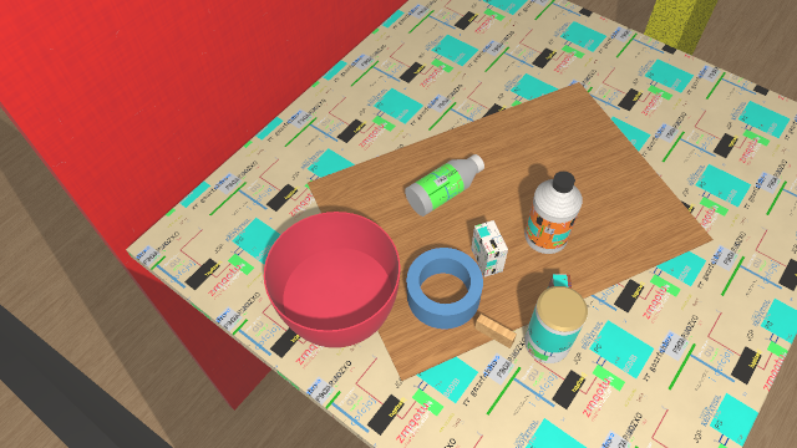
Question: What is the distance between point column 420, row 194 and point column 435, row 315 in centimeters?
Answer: 20.5

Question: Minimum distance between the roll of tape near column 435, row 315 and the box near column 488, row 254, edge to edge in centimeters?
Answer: 1.5

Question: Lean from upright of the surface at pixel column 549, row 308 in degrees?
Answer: 90

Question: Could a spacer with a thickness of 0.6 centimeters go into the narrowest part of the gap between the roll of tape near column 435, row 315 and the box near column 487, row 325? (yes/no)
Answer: yes

